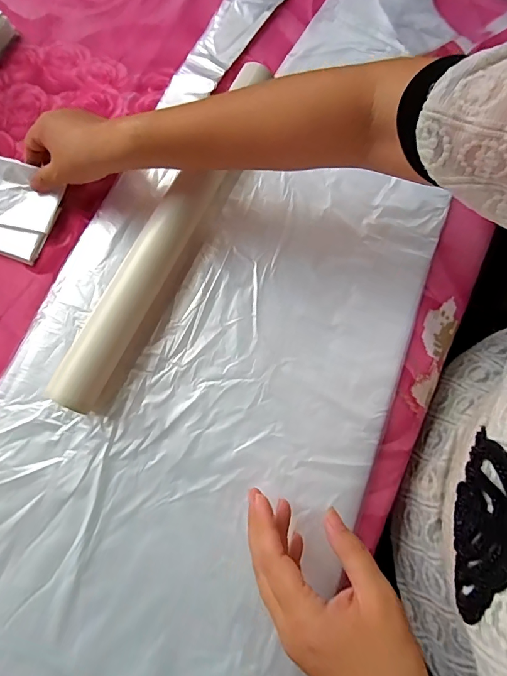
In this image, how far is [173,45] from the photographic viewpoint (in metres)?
0.41

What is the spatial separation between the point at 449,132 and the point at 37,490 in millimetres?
394

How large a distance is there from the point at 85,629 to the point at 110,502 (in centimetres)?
8.4

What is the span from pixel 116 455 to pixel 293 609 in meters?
0.17

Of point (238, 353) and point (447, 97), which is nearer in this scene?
point (447, 97)

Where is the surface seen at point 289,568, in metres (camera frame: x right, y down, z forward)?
(0.020, 0.133, 0.290)

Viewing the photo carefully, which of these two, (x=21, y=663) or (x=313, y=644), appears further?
(x=21, y=663)

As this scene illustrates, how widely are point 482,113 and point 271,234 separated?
0.707 feet

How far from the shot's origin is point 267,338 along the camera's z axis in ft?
1.27

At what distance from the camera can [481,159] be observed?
22.5cm

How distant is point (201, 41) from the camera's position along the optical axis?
40.5 centimetres

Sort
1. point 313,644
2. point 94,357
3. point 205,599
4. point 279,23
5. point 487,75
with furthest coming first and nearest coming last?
point 279,23 → point 205,599 → point 94,357 → point 313,644 → point 487,75

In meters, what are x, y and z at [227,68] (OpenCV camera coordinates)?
(-0.028, -0.295, 0.404)

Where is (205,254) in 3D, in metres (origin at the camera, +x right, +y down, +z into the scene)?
(-0.046, -0.085, 0.388)

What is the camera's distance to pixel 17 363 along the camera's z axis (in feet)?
1.21

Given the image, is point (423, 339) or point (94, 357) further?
point (423, 339)

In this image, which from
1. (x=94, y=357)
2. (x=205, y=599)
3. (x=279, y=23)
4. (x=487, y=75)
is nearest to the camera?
(x=487, y=75)

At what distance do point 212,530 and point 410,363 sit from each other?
0.22 metres

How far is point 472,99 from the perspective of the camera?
0.21 m

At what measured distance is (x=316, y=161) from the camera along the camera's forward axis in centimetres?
29.5

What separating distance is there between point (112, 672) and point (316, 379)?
0.26 metres

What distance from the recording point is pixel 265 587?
29.6 cm

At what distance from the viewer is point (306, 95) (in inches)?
9.97
